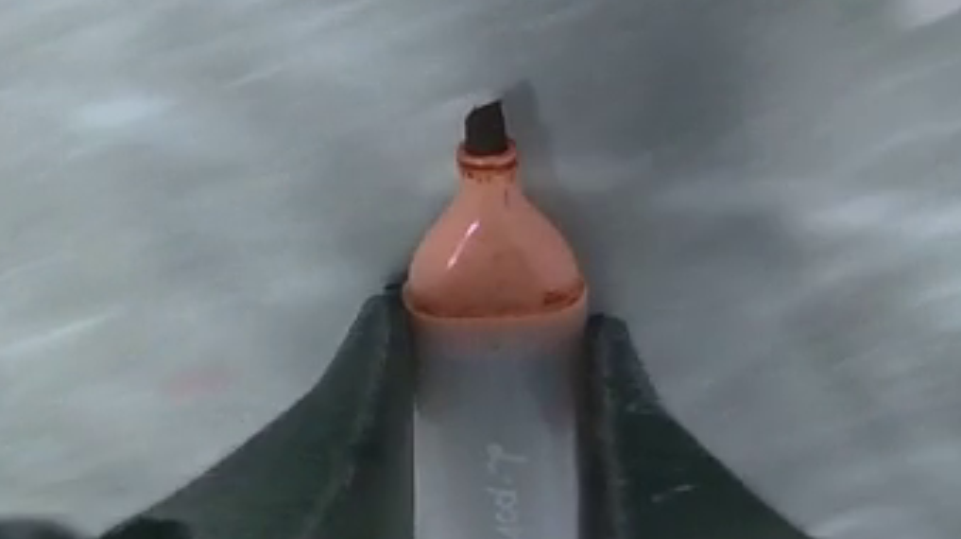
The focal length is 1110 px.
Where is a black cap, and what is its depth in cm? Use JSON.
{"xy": [483, 140], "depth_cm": 13.6}
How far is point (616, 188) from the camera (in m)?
0.15
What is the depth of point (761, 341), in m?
0.16
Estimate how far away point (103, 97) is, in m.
0.14
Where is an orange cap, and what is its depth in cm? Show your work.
Pixel: (494, 259)
Edges: (496, 103), (496, 319)
Size in the image = 319 - 103 = 216 px
True size ≈ 2.7 cm
Distance from the camera = focal length · true size / size in the image = 1110 · 2.7 / 216 = 13.9 cm
